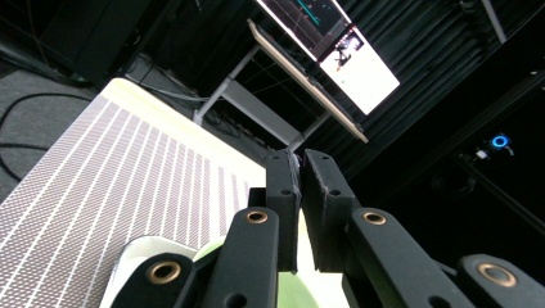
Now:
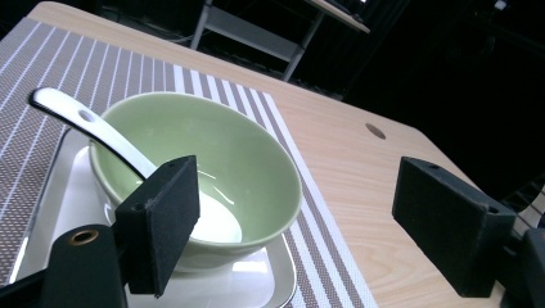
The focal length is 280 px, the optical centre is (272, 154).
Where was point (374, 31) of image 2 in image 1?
[369, 139]
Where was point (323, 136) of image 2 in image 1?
hidden
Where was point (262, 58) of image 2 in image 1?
[264, 134]
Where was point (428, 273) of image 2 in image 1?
out of view
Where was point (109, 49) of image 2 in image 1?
[161, 137]
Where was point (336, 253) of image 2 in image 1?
out of view
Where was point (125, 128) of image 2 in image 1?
hidden
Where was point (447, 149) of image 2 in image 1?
hidden
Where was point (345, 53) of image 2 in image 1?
[339, 151]
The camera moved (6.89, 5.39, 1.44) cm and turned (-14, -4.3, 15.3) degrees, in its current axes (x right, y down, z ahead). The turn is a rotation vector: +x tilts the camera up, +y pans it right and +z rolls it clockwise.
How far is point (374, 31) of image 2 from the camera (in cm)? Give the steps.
In image 1: (369, 139)
Lens distortion: small
Corrected for the turn = (369, 139) rotated by (14, 4.3, -15.3) degrees = (382, 36)
Disparity in x = 382 - 374 = 8 px, too small to triangulate
Depth ≈ 239.5 cm
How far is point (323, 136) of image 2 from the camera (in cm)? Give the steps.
In image 1: hidden, so can't triangulate
Depth ≈ 42.5 cm
